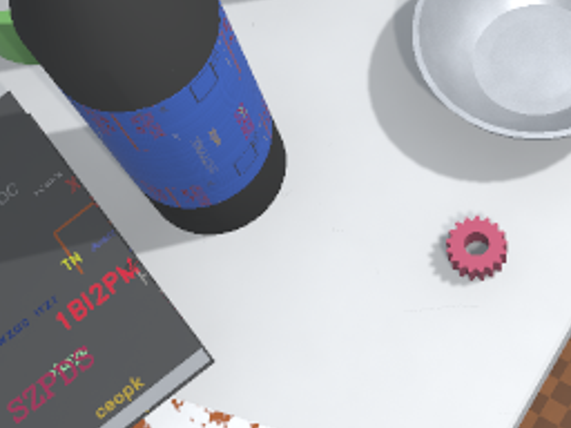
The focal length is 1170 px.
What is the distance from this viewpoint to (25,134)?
0.602 metres

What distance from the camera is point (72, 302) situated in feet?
1.853

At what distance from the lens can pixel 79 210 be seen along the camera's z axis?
0.581 meters

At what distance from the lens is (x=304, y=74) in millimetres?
619

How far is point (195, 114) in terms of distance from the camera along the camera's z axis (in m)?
0.478

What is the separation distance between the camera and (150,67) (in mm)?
433

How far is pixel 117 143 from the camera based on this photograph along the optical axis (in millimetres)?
495
